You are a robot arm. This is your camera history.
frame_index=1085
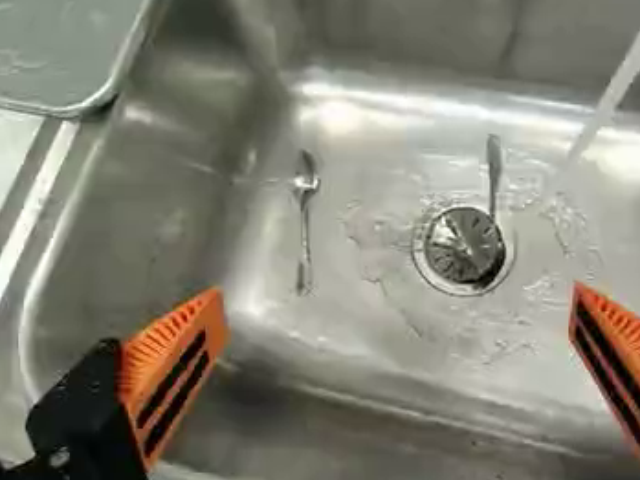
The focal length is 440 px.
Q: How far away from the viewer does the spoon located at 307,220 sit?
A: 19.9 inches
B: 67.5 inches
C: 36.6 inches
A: A
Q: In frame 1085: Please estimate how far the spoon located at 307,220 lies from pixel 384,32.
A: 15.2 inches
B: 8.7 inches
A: B
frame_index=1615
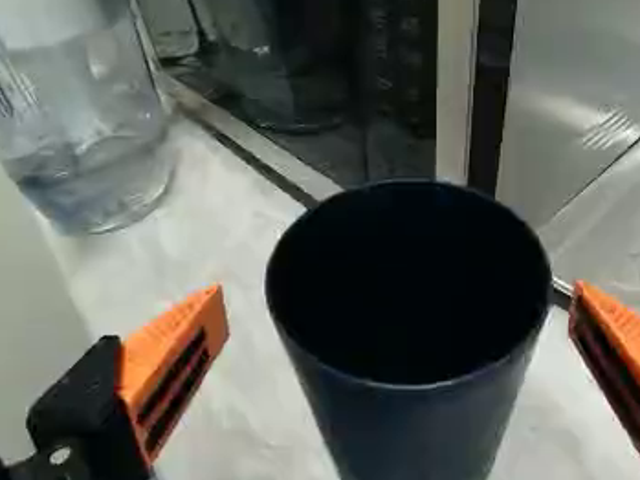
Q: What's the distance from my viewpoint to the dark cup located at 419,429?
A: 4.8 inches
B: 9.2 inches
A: A
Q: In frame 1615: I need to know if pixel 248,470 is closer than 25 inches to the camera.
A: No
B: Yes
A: B
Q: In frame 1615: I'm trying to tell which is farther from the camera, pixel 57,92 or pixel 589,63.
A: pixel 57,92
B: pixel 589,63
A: A
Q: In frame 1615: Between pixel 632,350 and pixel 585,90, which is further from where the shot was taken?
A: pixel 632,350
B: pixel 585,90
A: B
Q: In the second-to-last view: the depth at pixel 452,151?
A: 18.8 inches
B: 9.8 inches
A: A
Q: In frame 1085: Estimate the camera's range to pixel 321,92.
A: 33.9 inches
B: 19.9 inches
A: B
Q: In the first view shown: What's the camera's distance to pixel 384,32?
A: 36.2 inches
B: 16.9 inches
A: B
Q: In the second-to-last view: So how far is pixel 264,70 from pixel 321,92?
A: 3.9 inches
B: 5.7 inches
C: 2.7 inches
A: C
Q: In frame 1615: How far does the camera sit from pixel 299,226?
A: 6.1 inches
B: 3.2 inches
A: A
